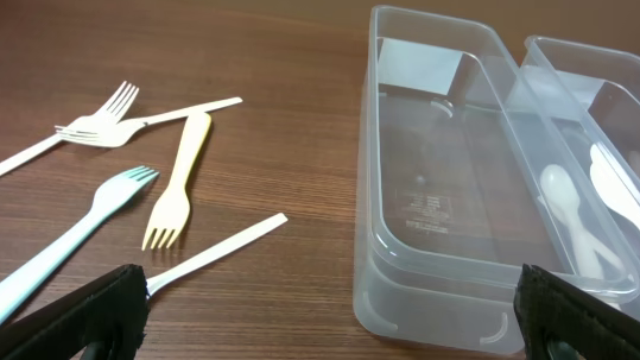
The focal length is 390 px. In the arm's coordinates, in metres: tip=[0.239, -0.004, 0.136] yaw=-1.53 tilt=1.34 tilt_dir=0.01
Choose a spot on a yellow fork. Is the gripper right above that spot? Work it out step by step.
Yellow fork: at (178, 188)
Spot straight below the gripper: below the image
Error right in the image ~ -0.099 m
Error up in the image ~ 0.157 m
Image right, in the arm's axes = (cos(yaw), sin(yaw)) = (cos(-1.53), sin(-1.53)) = (0.041, -0.999)
Image up, in the arm's axes = (-sin(yaw), cos(yaw)) = (0.999, 0.041)
Move = error right * image right + error up * image up = -0.099 * (0.041, -0.999) + 0.157 * (0.999, 0.041) = (0.153, 0.105) m
Goal = tip + move = (0.239, -0.004) + (0.153, 0.105) = (0.392, 0.101) m
Distance to move = sqrt(0.153**2 + 0.105**2) = 0.186 m
Lined up (within 0.02 m)? 0.186 >= 0.02, so no
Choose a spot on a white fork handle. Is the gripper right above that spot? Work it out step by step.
White fork handle: at (222, 246)
Spot straight below the gripper: below the image
Error right in the image ~ -0.054 m
Error up in the image ~ 0.112 m
Image right, in the arm's axes = (cos(yaw), sin(yaw)) = (cos(-1.53), sin(-1.53)) = (0.041, -0.999)
Image up, in the arm's axes = (-sin(yaw), cos(yaw)) = (0.999, 0.041)
Move = error right * image right + error up * image up = -0.054 * (0.041, -0.999) + 0.112 * (0.999, 0.041) = (0.110, 0.059) m
Goal = tip + move = (0.239, -0.004) + (0.110, 0.059) = (0.349, 0.055) m
Distance to move = sqrt(0.110**2 + 0.059**2) = 0.125 m
Lined up (within 0.02 m)? 0.125 >= 0.02, so no
